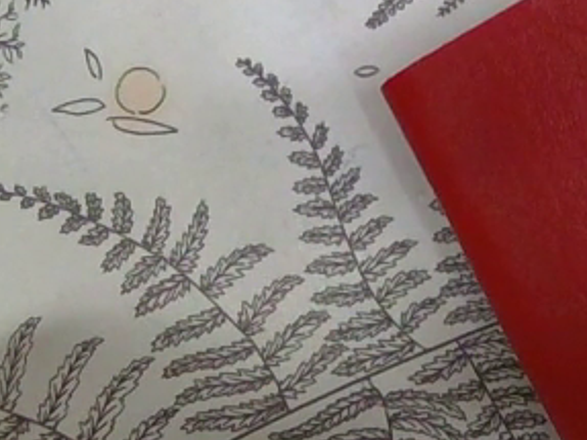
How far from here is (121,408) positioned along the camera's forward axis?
4.70 inches

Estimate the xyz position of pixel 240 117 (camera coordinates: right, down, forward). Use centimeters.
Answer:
(-0.8, -1.5, 11.6)

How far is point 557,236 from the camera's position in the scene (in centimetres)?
9.7

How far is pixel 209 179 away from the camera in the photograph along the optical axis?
0.383 ft

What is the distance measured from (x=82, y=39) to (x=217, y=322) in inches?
1.83

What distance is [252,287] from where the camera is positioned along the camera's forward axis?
116 millimetres

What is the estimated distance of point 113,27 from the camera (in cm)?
11.9

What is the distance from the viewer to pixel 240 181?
4.56 inches

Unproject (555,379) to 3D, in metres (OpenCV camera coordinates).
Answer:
(0.032, 0.020, 0.099)

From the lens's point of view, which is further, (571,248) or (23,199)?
(23,199)

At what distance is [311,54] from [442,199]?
0.03 metres

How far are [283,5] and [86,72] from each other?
0.03 meters

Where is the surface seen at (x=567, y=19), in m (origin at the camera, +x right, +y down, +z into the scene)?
(0.034, -0.025, 0.095)

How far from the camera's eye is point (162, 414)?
118 mm

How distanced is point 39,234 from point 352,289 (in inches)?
1.85

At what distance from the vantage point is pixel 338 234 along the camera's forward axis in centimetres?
11.3

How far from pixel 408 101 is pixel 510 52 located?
1.4 centimetres

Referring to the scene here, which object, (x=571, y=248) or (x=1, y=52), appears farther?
(x=1, y=52)

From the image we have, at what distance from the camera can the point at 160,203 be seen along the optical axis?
11.8 centimetres

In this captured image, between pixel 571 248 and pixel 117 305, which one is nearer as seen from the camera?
pixel 571 248

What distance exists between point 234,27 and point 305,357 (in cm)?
4.8
